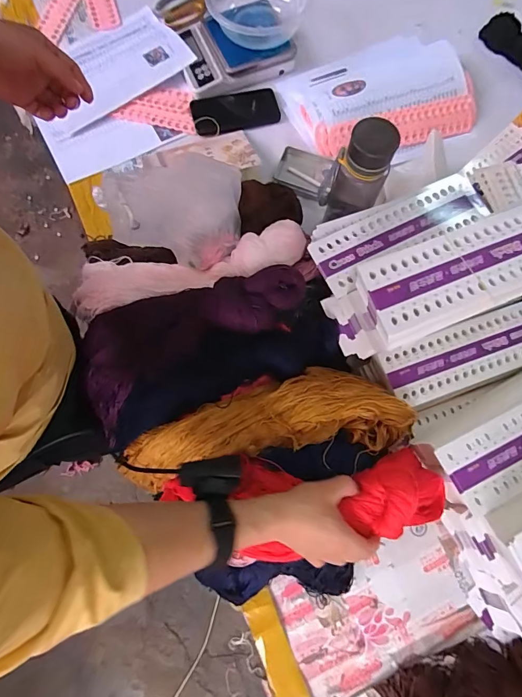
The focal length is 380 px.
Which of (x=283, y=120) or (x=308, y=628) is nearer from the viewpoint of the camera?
(x=308, y=628)

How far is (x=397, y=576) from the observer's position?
0.551m

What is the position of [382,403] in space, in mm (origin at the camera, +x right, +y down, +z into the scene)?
(159, 71, 493)

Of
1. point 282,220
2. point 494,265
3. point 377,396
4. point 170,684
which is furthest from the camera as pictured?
point 170,684

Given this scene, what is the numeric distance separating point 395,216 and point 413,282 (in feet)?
0.530

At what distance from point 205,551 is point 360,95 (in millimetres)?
745

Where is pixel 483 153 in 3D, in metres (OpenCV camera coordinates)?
(0.358, -0.313, 0.606)

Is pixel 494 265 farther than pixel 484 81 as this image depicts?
No

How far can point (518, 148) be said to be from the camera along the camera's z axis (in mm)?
609

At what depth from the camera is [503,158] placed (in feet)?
1.986

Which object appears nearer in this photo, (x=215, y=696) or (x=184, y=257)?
(x=184, y=257)

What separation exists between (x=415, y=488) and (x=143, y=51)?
895mm

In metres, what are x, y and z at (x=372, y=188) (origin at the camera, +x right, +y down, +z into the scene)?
(0.189, -0.272, 0.639)

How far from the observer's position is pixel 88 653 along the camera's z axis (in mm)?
1112

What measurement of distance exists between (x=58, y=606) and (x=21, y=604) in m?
0.042

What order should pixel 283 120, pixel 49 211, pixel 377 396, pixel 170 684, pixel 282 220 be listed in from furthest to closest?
pixel 49 211, pixel 170 684, pixel 283 120, pixel 282 220, pixel 377 396

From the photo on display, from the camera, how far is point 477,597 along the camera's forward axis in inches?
21.41

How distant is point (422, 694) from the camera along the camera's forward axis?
0.521 meters

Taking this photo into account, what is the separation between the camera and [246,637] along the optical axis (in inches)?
45.24

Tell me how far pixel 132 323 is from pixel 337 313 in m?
0.285

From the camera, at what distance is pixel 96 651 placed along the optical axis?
3.642 feet

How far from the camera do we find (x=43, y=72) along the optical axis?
0.385 metres

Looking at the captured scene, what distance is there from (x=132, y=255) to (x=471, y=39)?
0.791 m
